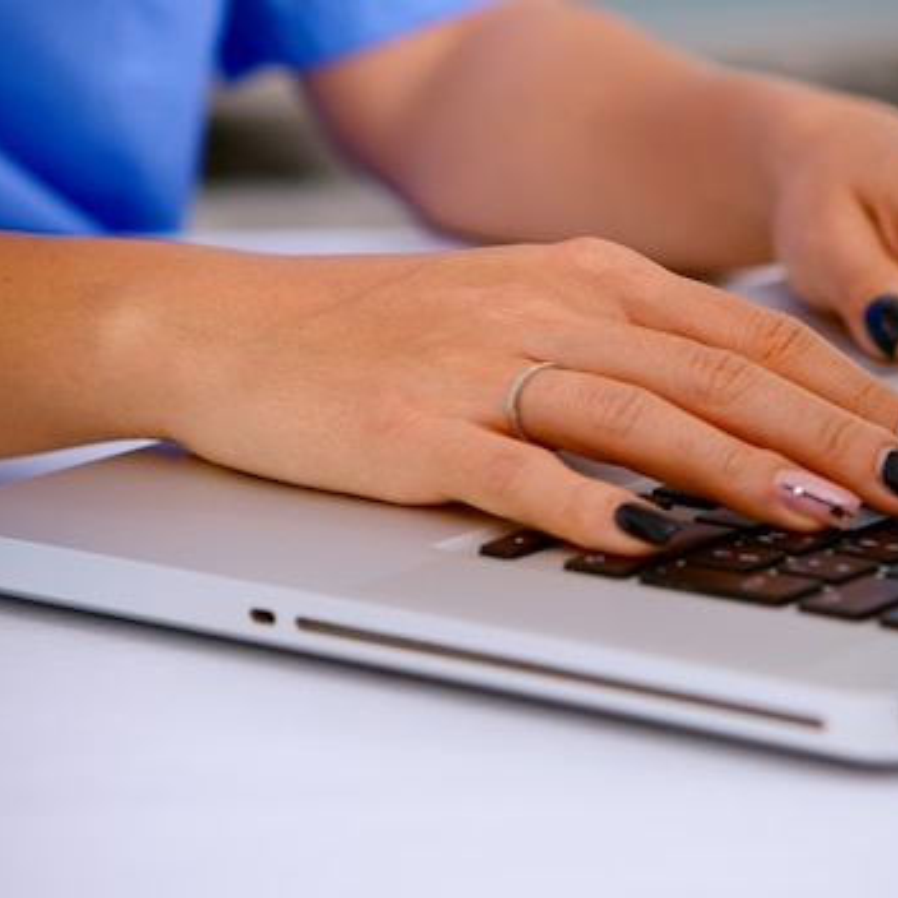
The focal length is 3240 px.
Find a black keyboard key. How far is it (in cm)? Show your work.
Pixel: (730, 582)
Edges: (644, 575), (820, 588)
Span in pixels = √((820 - 644)² + (588 - 575)²) = 176 px
Physical span ≈ 3.8 cm
Depth = focal length · physical span / span in pixels = 3240 · 3.8 / 176 = 70.0 cm
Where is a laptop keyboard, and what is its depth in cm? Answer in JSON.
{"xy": [827, 559], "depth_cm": 72.2}
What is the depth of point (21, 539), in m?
0.774
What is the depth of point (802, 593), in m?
0.695
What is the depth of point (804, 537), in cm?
74.7
